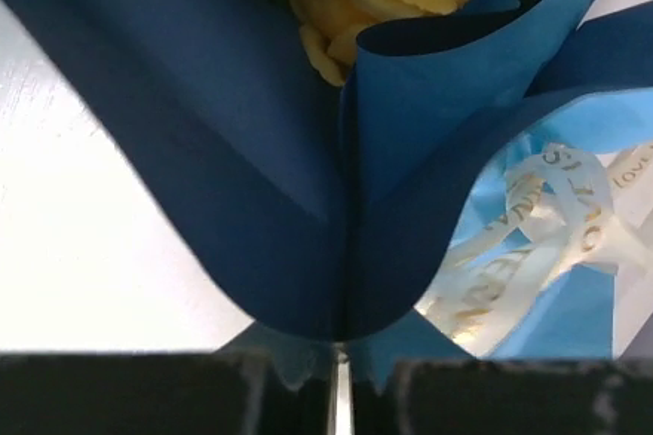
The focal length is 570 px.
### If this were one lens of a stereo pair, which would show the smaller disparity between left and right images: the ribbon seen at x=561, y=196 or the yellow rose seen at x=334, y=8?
the ribbon

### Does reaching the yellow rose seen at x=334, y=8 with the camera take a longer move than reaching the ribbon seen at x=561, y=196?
no

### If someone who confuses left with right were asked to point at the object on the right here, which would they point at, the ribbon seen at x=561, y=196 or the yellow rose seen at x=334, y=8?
the yellow rose

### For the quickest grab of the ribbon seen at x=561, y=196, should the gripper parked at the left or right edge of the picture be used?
right

